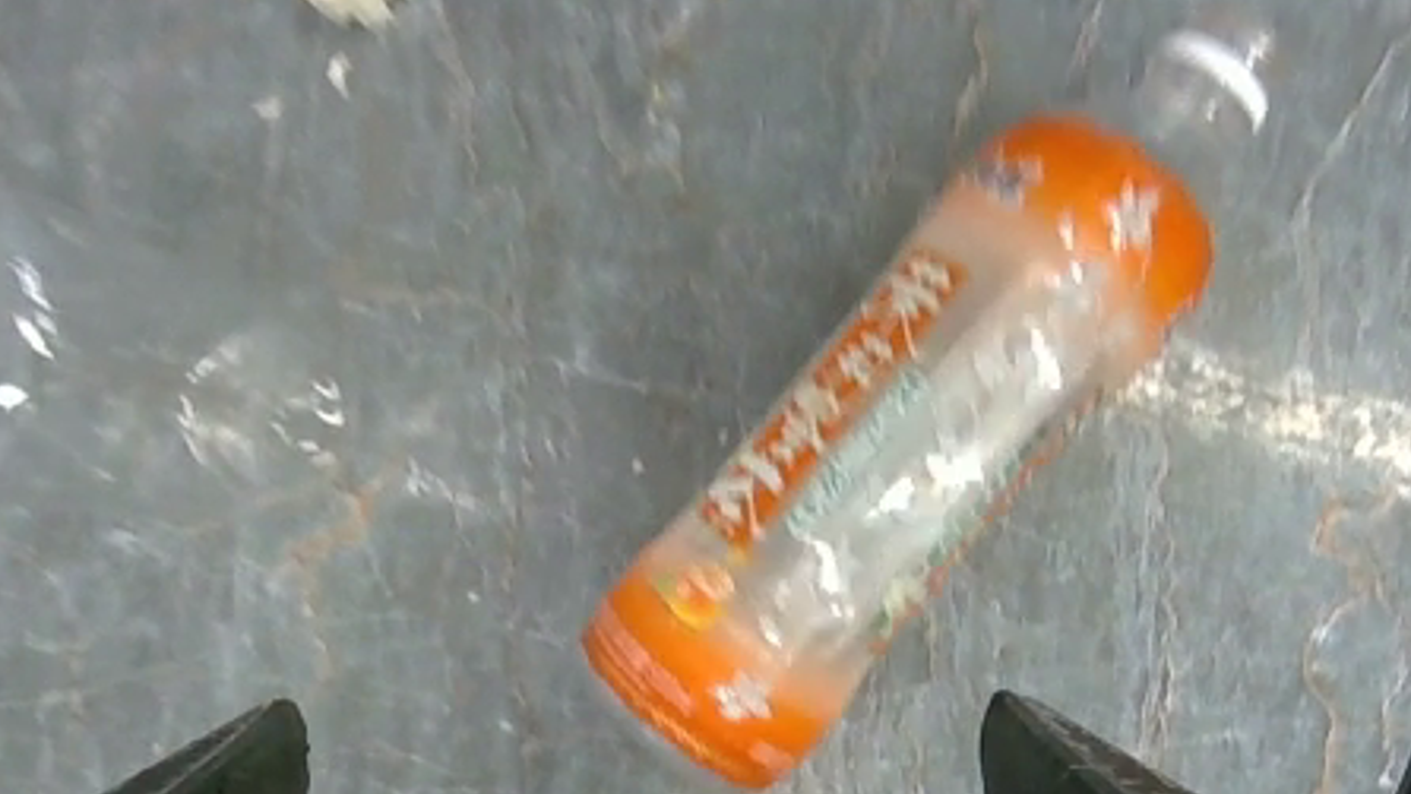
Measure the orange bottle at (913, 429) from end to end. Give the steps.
Actual size ≈ 24.2 cm
Opposite edges: (651, 730), (1258, 33)
Size in the image = sqrt((1258 - 651)^2 + (730 - 33)^2) = 924 px
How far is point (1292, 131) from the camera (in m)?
0.32
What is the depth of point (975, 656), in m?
0.34
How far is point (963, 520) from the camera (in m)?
0.29
